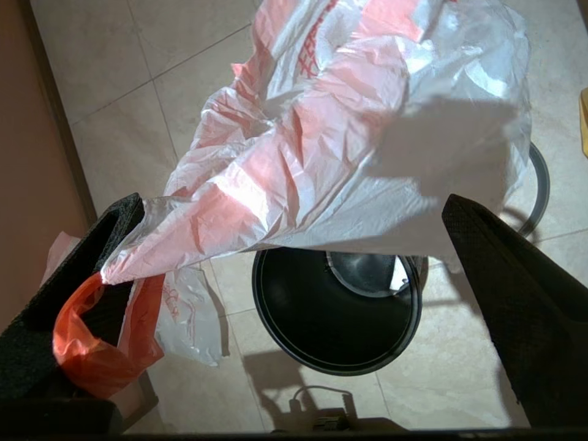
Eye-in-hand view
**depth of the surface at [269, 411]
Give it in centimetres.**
Somewhere near 93.9 centimetres.

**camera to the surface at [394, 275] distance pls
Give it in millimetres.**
It's 791 millimetres away.

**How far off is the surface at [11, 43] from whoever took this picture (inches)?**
It's about 38.3 inches away.

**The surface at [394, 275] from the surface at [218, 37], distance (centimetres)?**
My estimate is 64.9 centimetres.

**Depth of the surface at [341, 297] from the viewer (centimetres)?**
The camera is 82.0 centimetres from the surface at [341, 297].

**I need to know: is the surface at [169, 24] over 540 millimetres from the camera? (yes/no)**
Yes

